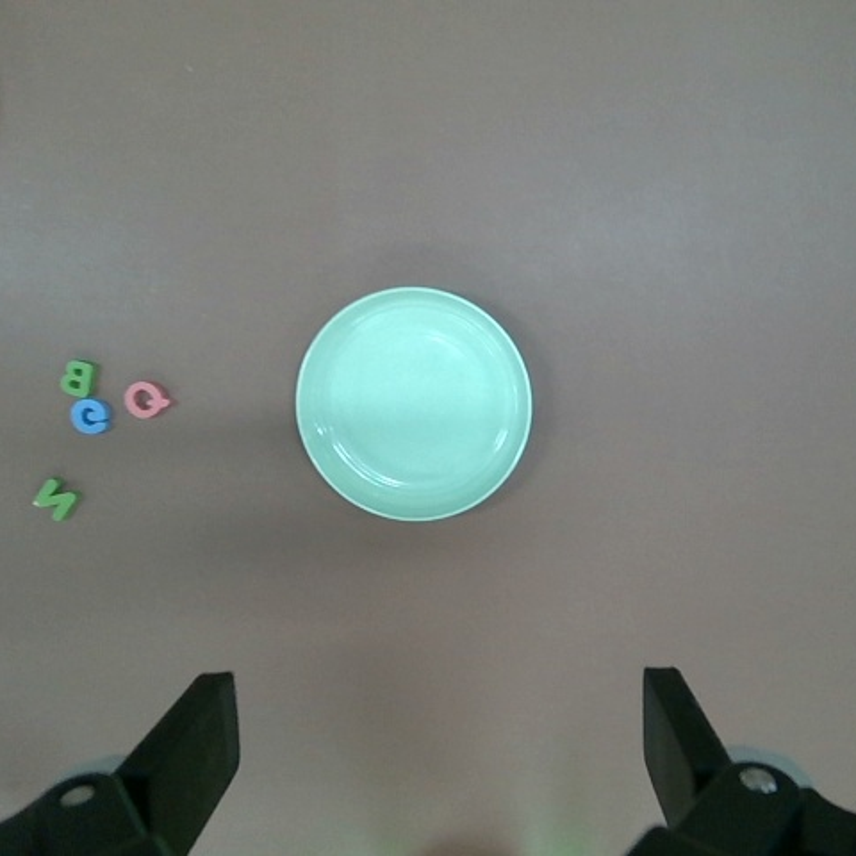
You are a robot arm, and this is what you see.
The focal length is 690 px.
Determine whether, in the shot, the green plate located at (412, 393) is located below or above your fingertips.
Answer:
above
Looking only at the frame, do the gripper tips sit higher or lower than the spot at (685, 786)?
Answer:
higher
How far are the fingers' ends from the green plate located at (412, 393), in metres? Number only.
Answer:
0.449
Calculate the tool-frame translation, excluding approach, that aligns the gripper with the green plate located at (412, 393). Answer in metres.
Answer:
left: 0.048; up: 0.041
